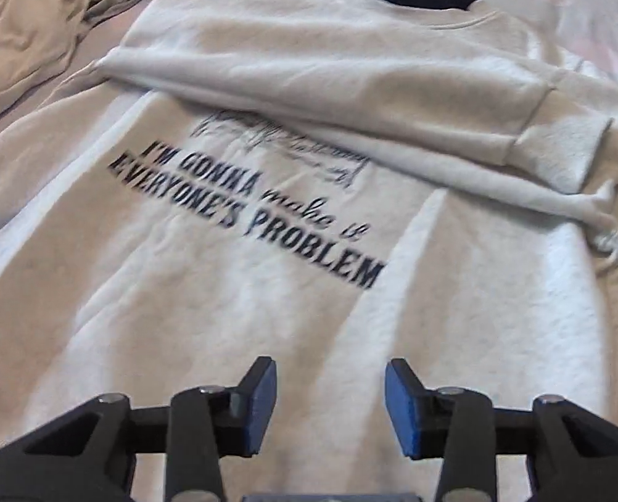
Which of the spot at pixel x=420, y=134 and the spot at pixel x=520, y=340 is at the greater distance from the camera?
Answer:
The spot at pixel x=420, y=134.
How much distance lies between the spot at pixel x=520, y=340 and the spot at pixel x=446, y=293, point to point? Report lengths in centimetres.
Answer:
5.1 centimetres.
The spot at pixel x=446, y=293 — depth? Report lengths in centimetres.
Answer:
25.5 centimetres.
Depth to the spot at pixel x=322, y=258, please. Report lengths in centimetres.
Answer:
27.1 centimetres.
